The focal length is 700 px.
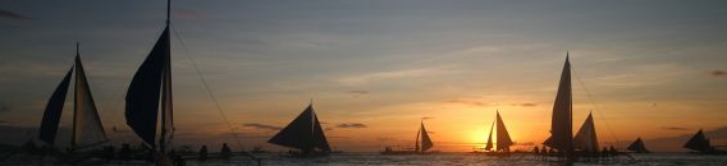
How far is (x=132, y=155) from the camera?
59.5 metres

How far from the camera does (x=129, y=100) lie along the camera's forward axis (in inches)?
1573

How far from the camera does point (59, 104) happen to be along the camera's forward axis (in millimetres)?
58458

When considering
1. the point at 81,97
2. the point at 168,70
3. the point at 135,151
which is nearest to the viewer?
the point at 168,70

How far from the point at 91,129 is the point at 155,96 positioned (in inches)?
845

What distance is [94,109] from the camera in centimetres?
5775

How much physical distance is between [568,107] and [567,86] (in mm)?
2347

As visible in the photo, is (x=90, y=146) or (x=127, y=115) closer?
(x=127, y=115)

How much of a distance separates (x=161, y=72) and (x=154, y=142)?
4541 millimetres

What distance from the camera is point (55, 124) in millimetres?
58900

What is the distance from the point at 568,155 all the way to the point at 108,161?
50373mm

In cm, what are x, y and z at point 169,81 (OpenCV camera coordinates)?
(-1064, -11, 3822)

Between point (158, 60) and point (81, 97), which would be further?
point (81, 97)

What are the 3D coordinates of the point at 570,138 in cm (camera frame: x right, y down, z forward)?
(2246, 605, 7538)

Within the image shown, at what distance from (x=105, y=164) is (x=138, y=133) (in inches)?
1454

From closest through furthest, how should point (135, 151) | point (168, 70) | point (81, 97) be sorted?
point (168, 70), point (81, 97), point (135, 151)

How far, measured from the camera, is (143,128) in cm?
3982

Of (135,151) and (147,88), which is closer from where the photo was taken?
(147,88)

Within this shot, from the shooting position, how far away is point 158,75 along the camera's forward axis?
127ft

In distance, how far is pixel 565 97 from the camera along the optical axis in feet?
243

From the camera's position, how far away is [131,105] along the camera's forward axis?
39.9 metres

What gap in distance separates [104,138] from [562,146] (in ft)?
155

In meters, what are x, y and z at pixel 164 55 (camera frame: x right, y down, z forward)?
(-11.00, -1.52, 38.50)
